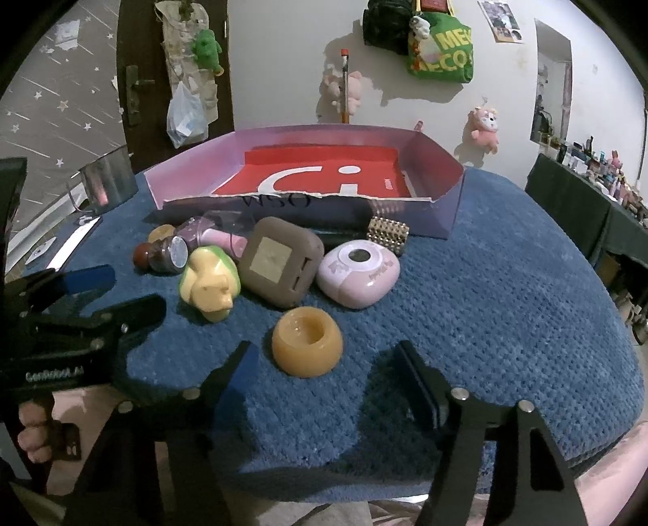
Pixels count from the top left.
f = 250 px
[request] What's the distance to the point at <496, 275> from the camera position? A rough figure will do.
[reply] About 17cm
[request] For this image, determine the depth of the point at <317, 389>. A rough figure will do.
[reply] About 11cm
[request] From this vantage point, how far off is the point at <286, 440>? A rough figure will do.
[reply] About 9cm
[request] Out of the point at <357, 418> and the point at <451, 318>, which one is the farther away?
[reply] The point at <451, 318>
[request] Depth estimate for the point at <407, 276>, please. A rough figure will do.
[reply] About 17cm
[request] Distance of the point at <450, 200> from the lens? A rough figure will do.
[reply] About 18cm
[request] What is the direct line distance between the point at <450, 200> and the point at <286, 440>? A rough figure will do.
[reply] About 20cm
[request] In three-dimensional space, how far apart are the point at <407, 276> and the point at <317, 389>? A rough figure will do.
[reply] About 10cm
